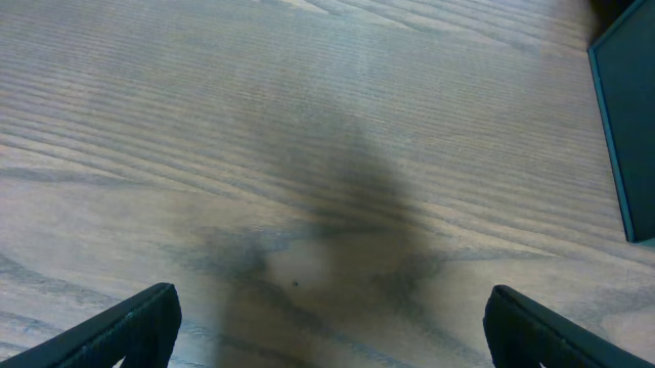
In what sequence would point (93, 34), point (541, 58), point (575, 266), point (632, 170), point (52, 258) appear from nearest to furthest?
point (52, 258) → point (575, 266) → point (632, 170) → point (93, 34) → point (541, 58)

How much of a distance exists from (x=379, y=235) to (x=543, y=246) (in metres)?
0.105

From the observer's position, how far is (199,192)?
0.665 feet

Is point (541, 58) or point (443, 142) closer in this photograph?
point (443, 142)

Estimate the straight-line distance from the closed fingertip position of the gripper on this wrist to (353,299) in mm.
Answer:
94

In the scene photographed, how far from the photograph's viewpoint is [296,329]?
6.88 inches

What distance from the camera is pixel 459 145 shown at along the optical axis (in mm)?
234

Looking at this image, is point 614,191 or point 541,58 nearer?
point 614,191

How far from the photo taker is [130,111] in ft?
0.731

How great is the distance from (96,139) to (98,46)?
0.275 feet

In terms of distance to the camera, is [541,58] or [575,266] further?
[541,58]

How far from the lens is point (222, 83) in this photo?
23.9 cm

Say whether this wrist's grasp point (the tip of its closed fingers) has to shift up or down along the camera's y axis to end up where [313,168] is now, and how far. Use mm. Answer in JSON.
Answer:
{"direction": "up", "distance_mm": 44}

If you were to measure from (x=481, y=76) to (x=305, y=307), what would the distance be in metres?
0.221

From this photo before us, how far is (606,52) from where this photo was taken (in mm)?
267

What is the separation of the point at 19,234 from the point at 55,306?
1.92 inches

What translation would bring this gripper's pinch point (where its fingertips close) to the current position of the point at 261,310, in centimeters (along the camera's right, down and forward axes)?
(-3.6, 3.4, 8.2)

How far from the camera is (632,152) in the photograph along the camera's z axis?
225 millimetres

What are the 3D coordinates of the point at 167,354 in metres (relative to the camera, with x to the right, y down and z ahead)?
(-0.044, 0.046, 0.090)

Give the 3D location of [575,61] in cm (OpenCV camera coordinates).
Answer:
(21.0, -10.5, 28.0)

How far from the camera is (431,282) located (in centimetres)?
19.1

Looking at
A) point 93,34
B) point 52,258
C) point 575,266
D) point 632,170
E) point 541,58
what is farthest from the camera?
point 541,58

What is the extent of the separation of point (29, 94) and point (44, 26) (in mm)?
66

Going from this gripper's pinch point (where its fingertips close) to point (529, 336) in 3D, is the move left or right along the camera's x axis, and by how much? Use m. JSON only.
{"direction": "right", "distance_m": 0.046}

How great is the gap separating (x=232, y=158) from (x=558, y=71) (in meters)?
0.272

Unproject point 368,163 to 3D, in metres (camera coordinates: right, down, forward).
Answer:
(0.026, -0.014, 0.221)

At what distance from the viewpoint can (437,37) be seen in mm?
279
